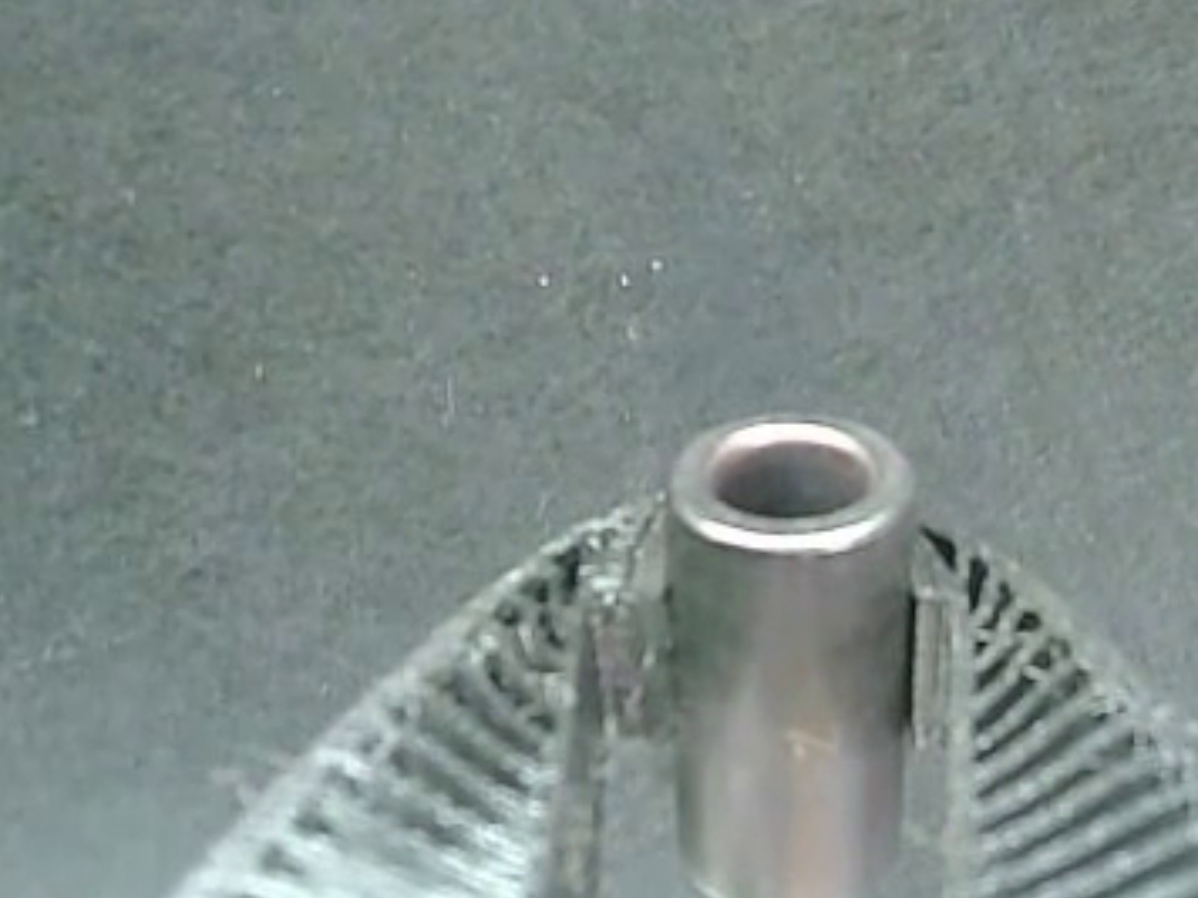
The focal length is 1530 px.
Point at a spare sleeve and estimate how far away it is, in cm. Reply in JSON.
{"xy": [792, 711], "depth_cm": 12.1}
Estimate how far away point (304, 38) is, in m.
0.232
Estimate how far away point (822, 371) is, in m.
0.249
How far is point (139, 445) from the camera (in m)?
0.229
